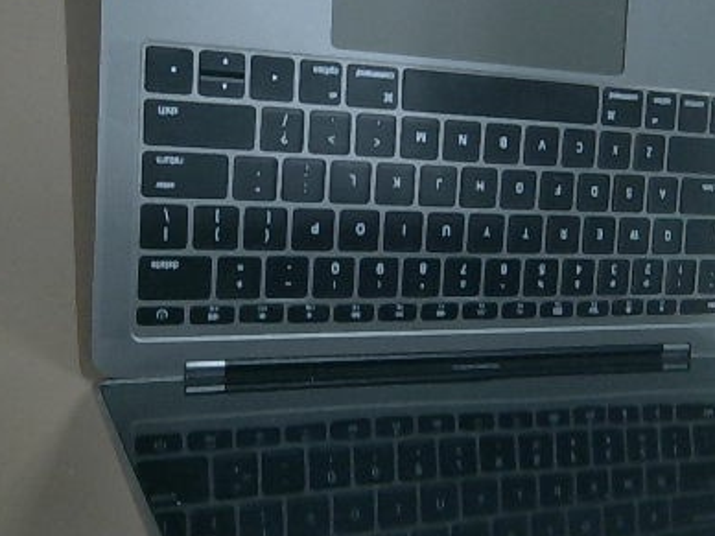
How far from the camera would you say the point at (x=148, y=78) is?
Maybe 309 millimeters.
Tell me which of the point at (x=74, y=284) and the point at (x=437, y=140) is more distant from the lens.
Farther: the point at (x=437, y=140)
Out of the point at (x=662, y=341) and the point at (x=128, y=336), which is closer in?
the point at (x=128, y=336)
